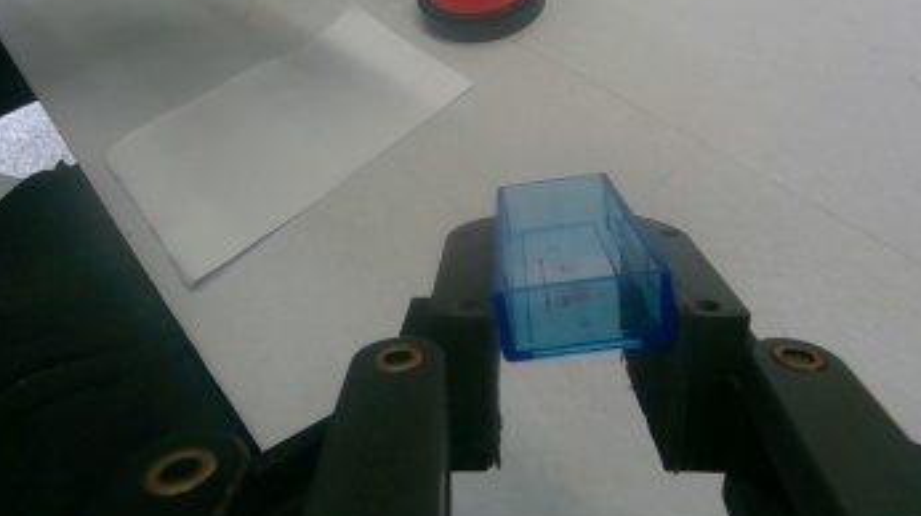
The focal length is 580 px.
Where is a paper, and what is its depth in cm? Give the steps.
Position in the image: (222, 168)
Edge pixels: (148, 219), (405, 43)
Apparent span = sqrt((405 - 148)^2 + (219 - 43)^2) = 311 px
True span: about 14.9 cm
Distance = focal length * true span / apparent span = 580 * 14.9 / 311 = 27.8 cm
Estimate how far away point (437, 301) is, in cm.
8.0
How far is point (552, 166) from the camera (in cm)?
24.3
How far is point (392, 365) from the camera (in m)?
0.07
